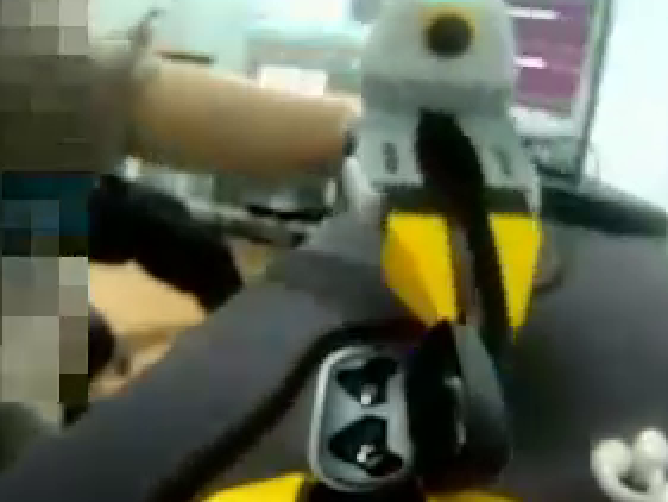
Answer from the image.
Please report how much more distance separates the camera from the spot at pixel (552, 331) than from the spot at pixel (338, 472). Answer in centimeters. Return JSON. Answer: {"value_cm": 16.4}
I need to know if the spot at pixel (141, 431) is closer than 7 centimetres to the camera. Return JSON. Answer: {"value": false}
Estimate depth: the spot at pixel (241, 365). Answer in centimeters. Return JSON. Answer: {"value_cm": 18.7}
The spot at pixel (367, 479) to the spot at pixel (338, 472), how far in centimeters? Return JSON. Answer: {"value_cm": 0.6}
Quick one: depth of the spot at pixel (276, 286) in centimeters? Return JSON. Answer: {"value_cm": 27.1}
